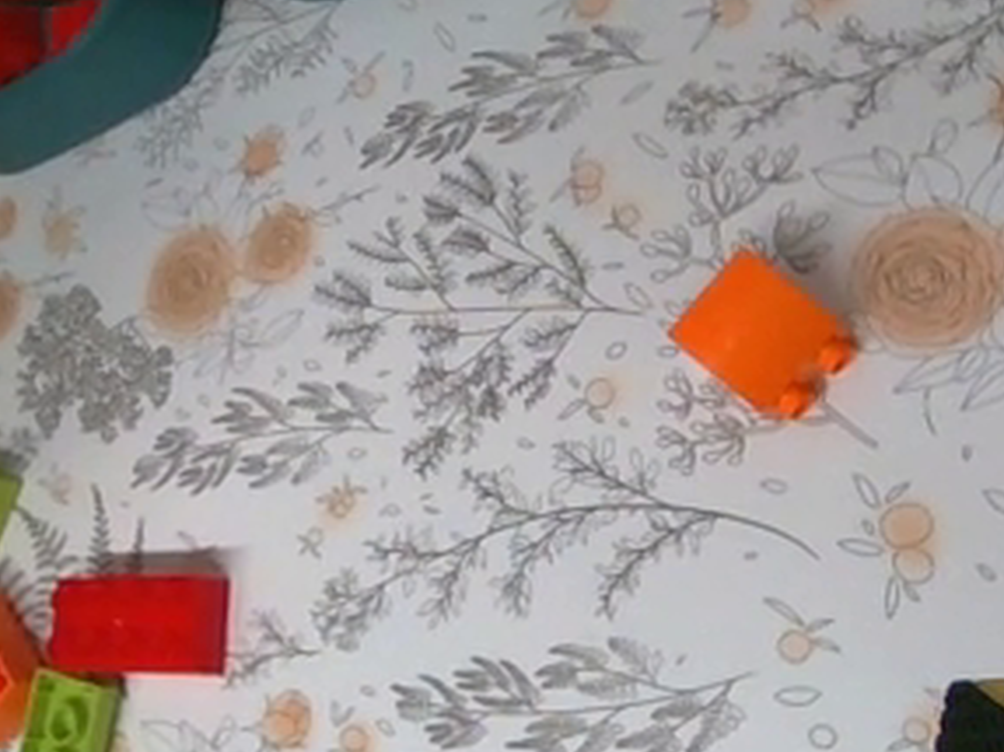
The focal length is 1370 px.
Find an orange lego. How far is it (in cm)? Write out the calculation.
Pixel: (753, 327)
Endpoints: (729, 382), (803, 294)
Size in the image = √((803 − 729)² + (382 − 294)²) = 115 px
Physical size ≈ 3.0 cm
Distance = focal length × physical size / size in the image = 1370 × 3.0 / 115 = 35.7 cm
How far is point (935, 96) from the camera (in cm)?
37.6
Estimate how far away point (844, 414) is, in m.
0.365
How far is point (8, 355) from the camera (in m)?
0.554
